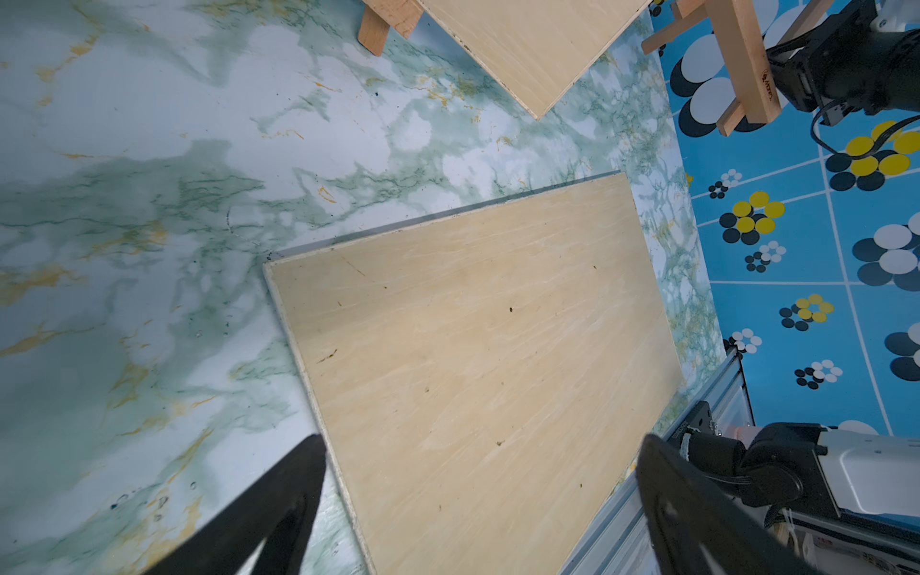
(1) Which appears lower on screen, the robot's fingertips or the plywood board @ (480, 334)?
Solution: The robot's fingertips.
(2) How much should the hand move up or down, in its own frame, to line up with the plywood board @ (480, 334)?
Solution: Down 0.076 metres.
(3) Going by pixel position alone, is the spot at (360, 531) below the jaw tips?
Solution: Yes.
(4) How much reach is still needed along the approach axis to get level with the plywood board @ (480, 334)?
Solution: About 0.153 metres.
